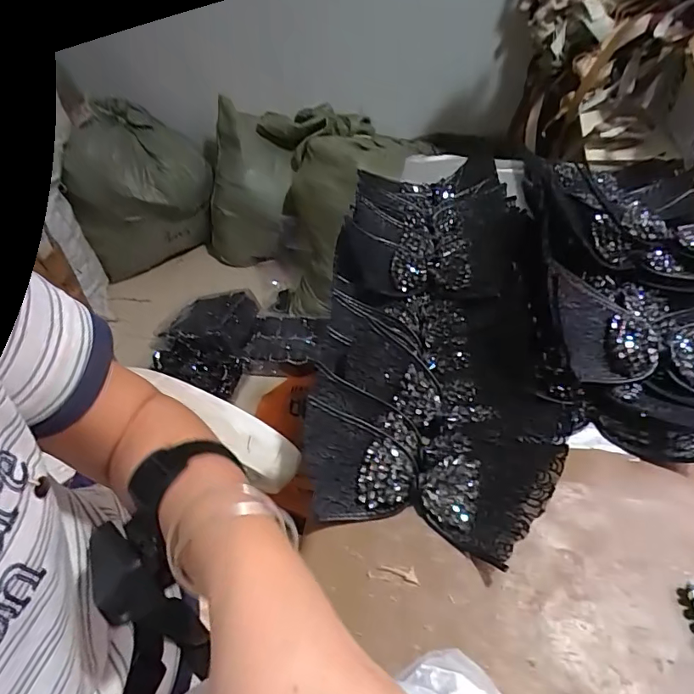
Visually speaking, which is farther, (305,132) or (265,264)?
(265,264)

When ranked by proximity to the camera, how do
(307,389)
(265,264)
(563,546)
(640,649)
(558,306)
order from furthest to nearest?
(265,264), (307,389), (558,306), (563,546), (640,649)

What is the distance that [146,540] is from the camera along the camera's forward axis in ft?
0.90

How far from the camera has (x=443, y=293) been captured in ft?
1.76

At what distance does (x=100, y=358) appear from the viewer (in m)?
0.30

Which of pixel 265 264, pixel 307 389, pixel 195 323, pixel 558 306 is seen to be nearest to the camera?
pixel 558 306

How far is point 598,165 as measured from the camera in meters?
0.77

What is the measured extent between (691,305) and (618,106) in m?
0.57

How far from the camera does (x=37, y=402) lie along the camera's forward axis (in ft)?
0.86

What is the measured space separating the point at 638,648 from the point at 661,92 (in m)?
0.81

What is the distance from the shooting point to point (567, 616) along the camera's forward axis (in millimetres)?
343

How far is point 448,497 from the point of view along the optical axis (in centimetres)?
38.9

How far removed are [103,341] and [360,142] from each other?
1389 millimetres

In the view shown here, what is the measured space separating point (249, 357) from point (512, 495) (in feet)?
3.55

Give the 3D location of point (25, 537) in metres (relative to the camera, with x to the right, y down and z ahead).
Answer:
(-0.162, 0.096, 0.242)

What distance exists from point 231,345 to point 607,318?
1079mm

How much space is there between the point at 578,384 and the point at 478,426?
101 mm

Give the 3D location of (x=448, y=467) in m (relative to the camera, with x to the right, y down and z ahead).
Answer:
(0.083, 0.099, 0.396)

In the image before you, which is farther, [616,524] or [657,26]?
[657,26]

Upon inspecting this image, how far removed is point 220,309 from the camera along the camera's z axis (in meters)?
1.44

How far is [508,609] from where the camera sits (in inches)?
13.73

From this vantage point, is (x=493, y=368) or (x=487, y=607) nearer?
(x=487, y=607)

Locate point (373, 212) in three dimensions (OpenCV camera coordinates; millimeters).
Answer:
(33, -164, 586)
